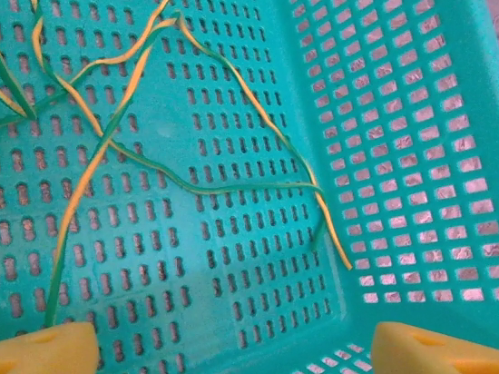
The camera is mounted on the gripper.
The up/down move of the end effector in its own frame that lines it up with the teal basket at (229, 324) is 6cm down.
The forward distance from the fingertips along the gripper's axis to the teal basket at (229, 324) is 7cm.
